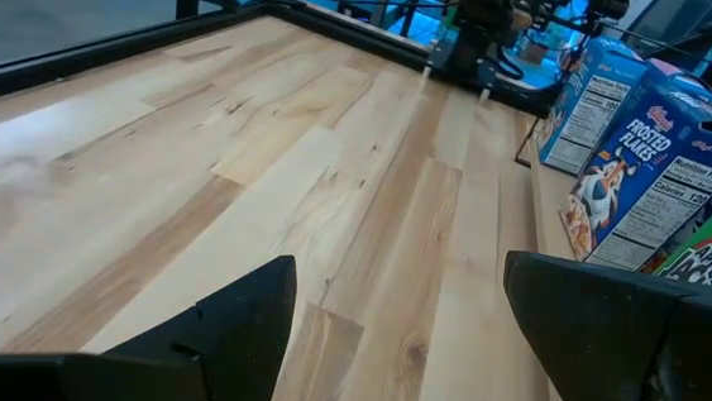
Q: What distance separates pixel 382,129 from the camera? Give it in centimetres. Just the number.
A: 50.4
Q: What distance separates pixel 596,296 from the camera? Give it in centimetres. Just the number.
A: 7.1
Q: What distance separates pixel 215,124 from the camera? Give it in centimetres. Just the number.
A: 41.7
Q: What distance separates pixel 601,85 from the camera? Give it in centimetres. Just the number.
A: 36.9
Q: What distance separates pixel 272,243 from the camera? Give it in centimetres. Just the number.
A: 30.8
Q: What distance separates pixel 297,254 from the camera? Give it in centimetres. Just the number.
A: 30.5
